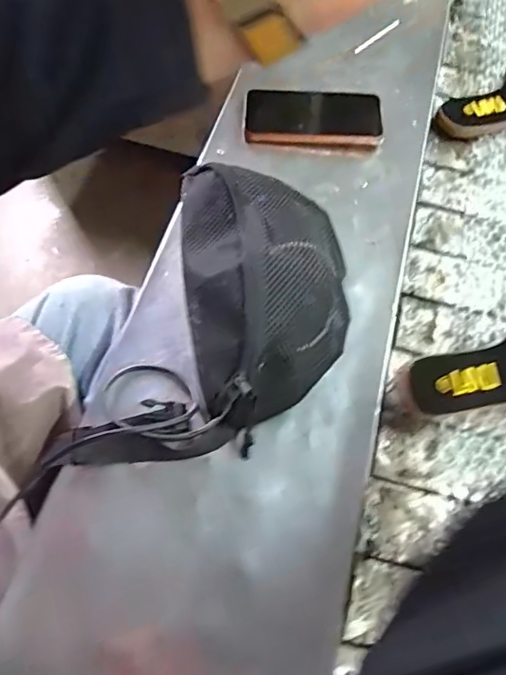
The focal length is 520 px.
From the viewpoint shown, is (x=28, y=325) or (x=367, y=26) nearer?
(x=28, y=325)

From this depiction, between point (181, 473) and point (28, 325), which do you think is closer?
point (181, 473)

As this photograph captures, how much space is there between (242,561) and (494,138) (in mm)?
584

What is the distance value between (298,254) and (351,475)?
0.197 meters

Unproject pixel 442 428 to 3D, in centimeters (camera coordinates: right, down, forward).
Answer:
(17.8, 8.6, 48.9)

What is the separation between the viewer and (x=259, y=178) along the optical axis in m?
0.544

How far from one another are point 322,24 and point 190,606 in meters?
0.394

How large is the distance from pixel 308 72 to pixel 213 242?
31.2 centimetres

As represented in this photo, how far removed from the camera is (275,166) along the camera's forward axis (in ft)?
1.943

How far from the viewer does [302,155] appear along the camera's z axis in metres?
0.606

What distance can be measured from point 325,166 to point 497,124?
0.245 m

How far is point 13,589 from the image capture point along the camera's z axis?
1.321 ft

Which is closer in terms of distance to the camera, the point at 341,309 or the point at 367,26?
the point at 341,309

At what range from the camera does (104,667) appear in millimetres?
386

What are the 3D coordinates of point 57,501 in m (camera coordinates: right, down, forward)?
(-0.157, 0.132, 0.419)

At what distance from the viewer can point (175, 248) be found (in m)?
0.530

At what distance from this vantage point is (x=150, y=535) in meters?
0.413

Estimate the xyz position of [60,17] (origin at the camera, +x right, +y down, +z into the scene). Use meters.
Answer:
(-0.094, -0.156, 0.254)

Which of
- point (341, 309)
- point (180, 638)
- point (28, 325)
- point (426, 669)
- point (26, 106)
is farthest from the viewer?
point (28, 325)

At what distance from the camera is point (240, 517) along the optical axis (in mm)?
419

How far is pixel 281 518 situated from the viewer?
16.45 inches

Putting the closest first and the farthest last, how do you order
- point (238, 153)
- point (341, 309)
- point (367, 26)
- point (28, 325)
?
point (341, 309) → point (28, 325) → point (238, 153) → point (367, 26)

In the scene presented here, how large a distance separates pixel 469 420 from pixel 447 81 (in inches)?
18.97
